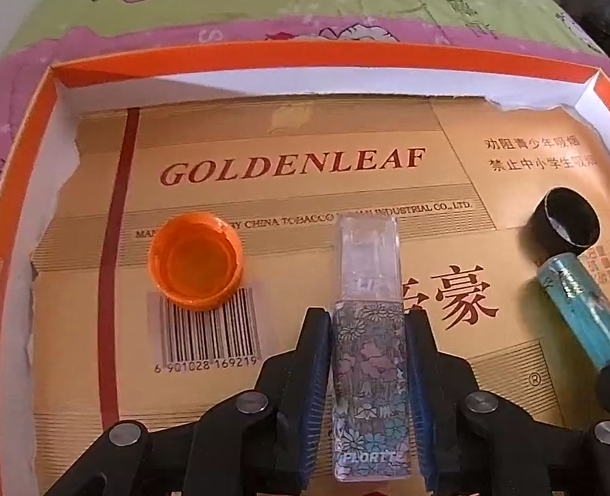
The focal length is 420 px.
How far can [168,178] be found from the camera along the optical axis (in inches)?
6.40

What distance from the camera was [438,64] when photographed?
184 millimetres

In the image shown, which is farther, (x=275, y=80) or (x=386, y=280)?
(x=275, y=80)

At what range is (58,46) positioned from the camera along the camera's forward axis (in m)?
0.214

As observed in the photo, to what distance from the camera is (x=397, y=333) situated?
115 mm

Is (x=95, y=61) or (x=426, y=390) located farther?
(x=95, y=61)

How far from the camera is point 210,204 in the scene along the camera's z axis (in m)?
0.157

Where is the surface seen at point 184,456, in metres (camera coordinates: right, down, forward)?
(-0.025, 0.042, 0.075)

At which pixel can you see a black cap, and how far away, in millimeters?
(567,220), 155 millimeters

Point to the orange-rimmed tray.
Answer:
[8, 291]

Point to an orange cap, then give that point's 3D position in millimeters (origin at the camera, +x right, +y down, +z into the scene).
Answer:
[195, 261], at (-35, 5, 133)

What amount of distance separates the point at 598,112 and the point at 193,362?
249mm

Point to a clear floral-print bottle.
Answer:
(369, 346)

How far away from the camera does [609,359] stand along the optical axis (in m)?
0.116

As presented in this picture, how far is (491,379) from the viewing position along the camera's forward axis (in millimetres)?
127

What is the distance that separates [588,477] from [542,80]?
0.212m

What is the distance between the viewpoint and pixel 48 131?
0.152 meters

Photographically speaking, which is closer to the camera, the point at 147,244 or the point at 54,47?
the point at 147,244

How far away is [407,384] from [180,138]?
5.30 inches

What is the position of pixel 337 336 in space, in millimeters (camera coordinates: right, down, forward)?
(9, 25, 115)

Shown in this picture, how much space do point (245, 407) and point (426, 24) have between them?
265mm
